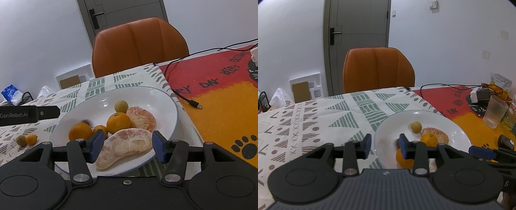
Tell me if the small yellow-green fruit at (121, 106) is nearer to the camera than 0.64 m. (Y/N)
Y.
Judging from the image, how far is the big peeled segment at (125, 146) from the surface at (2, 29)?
2.204 m.
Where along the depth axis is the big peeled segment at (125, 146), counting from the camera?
0.209 m.
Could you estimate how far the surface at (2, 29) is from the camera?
1.316 m.
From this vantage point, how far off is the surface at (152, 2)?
1.420 m.
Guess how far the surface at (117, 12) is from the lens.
1.447 m.
